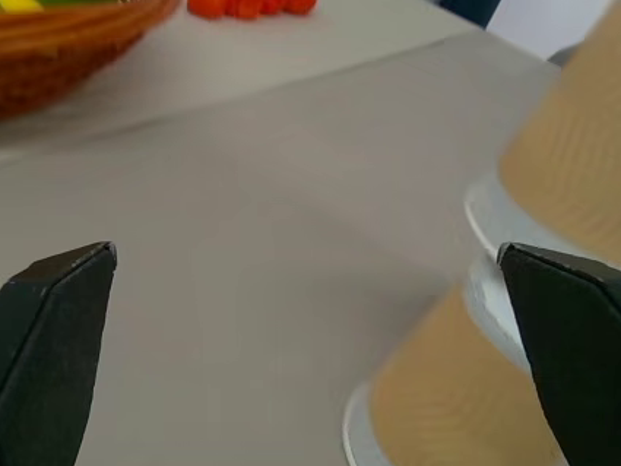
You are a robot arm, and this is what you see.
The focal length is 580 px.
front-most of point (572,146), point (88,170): Point (572,146)
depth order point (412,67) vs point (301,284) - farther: Point (412,67)
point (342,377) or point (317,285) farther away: Point (317,285)
